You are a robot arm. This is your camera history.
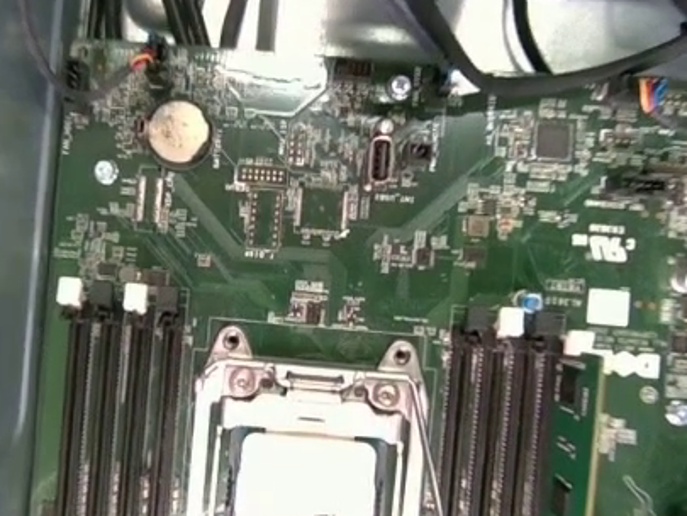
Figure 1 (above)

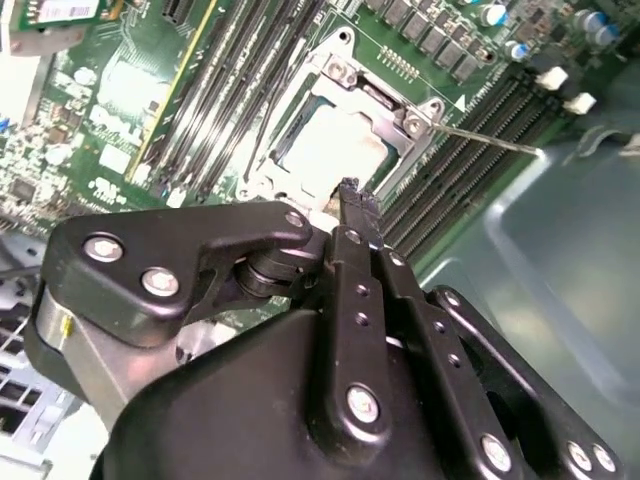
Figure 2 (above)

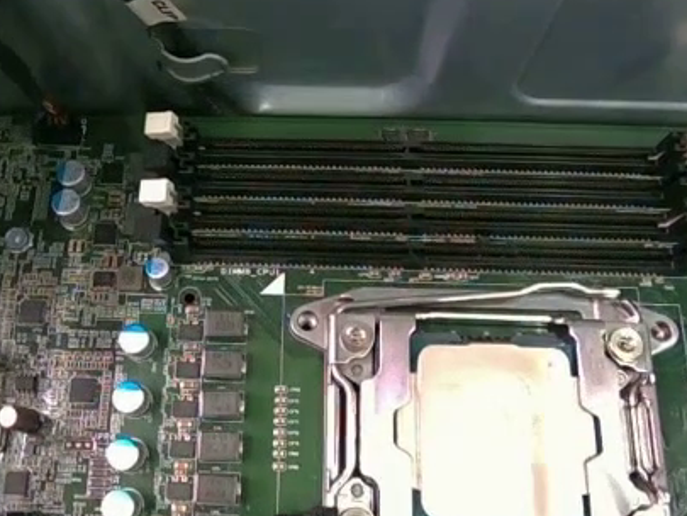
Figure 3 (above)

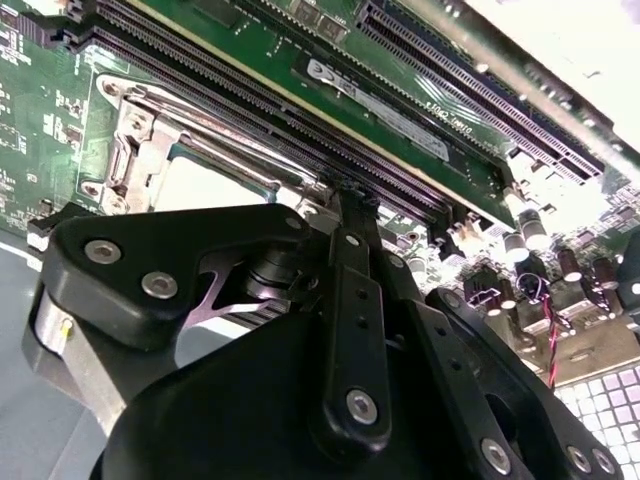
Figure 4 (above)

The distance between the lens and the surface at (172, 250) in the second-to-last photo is 0.18 m.
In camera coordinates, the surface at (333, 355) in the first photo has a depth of 0.22 m.
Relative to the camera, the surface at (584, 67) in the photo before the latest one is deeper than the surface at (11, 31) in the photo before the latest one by 0.03 m.
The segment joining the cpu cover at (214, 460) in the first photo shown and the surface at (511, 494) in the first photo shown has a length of 0.10 m.
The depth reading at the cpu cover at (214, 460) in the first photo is 0.21 m.
